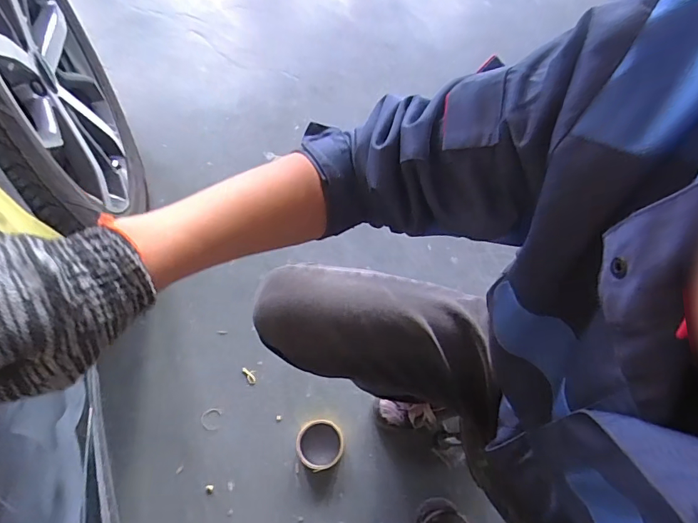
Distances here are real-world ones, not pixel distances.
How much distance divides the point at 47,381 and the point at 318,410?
667mm

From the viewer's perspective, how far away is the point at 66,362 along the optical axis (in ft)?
0.765

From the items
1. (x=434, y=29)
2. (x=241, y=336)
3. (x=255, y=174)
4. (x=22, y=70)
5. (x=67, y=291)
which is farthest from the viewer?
(x=434, y=29)

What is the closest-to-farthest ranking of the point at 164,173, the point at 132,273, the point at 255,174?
the point at 132,273, the point at 255,174, the point at 164,173

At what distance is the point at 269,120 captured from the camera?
111.3 centimetres

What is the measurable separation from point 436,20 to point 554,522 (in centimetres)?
131.6

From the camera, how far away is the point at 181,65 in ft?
4.021

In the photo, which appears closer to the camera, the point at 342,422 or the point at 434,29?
the point at 342,422

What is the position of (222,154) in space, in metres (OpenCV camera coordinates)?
(-0.320, -0.270, 1.095)

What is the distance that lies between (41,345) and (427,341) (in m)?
0.409

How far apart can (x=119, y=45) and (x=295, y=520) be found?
4.188 feet

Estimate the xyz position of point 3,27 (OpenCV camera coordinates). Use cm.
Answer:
(-51.6, -35.0, 64.6)

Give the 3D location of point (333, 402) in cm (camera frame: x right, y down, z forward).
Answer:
(-3.1, 27.8, 85.2)

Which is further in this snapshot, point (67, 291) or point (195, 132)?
point (195, 132)

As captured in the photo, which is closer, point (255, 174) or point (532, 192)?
point (532, 192)

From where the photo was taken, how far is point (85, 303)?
0.235 metres

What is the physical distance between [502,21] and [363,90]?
0.559 metres

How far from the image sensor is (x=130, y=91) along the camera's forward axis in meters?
1.129

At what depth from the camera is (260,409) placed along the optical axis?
852mm

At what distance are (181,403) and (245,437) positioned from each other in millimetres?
142

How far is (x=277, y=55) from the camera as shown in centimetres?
125.5

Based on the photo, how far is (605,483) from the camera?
28.0cm

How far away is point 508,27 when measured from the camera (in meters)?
1.385
